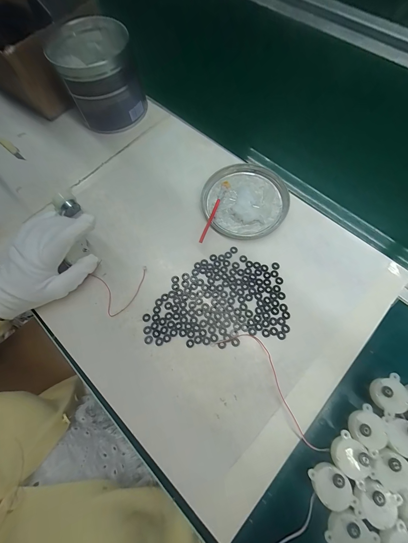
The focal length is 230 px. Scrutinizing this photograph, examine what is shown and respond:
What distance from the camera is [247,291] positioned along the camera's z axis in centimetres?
30.6

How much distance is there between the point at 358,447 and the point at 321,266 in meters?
0.20

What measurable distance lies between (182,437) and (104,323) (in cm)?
16.2

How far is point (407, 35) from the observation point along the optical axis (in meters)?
0.53

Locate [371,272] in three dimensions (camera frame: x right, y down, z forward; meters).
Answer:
(0.229, 0.002, 0.309)

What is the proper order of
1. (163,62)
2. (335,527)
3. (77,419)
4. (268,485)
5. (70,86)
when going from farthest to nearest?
(163,62)
(70,86)
(77,419)
(268,485)
(335,527)

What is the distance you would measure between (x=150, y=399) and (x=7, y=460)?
0.13 metres

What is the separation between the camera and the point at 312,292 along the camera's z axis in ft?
0.99

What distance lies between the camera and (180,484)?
23.4 cm

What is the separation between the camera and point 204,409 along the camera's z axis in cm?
25.8

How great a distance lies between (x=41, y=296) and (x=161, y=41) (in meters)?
0.40

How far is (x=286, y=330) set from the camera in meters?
0.29

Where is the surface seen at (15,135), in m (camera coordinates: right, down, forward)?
(-0.347, -0.250, 0.415)

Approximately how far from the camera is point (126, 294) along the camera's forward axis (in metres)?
0.31

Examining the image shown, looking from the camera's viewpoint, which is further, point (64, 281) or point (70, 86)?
point (70, 86)

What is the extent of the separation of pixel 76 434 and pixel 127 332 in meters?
0.12

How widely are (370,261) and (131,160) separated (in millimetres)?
407

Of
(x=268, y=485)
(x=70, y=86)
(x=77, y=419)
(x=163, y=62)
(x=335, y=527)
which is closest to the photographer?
(x=335, y=527)

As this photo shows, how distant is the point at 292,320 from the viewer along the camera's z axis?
11.42 inches

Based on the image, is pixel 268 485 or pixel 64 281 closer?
pixel 268 485

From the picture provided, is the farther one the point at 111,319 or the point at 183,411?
the point at 111,319

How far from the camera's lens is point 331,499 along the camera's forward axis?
0.21 m

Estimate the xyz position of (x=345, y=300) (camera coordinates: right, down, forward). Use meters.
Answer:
(0.186, 0.038, 0.298)
